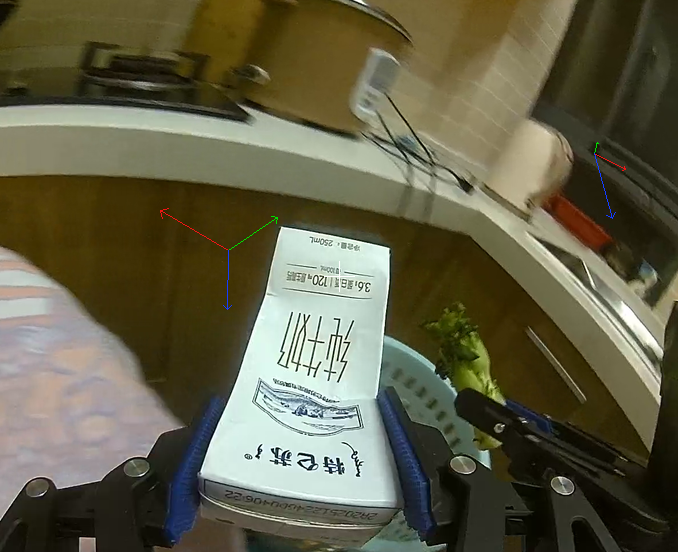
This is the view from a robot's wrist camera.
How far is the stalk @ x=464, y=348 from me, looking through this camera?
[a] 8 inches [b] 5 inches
a
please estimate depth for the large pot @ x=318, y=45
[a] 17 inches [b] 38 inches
a
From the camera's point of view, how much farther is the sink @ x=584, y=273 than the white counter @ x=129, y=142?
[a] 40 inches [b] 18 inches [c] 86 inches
b
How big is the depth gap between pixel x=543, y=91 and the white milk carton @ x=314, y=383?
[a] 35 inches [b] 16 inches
a
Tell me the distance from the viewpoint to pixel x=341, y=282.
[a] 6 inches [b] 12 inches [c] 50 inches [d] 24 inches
a
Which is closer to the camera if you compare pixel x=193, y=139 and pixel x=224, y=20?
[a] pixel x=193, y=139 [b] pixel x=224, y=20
a
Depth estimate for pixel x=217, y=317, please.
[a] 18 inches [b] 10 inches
a
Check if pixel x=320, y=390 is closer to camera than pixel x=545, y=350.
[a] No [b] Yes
b
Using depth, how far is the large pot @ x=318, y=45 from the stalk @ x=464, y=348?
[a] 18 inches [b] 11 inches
a
